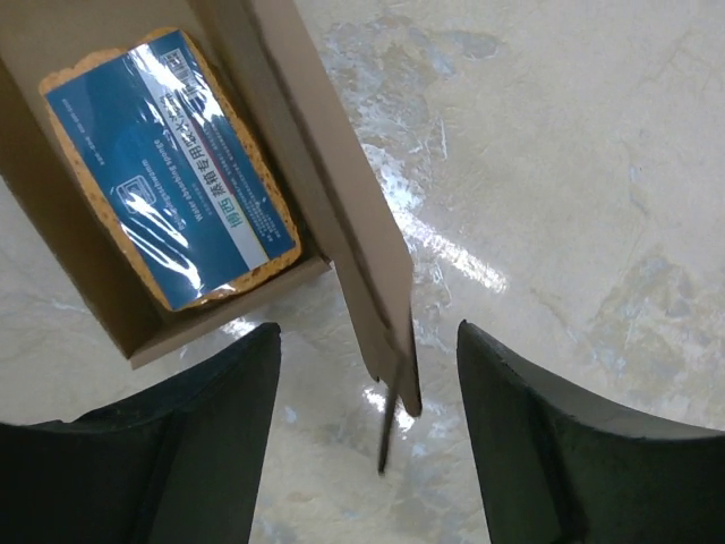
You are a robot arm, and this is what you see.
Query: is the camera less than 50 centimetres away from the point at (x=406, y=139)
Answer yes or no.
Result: yes
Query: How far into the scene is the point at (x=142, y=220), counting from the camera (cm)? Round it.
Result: I'd say 18 centimetres.
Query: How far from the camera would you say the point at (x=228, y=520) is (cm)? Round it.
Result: It's about 10 centimetres away.
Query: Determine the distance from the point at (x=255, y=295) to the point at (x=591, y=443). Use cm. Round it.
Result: It comes to 15 centimetres.
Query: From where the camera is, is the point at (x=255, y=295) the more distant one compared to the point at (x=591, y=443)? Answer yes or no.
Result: yes
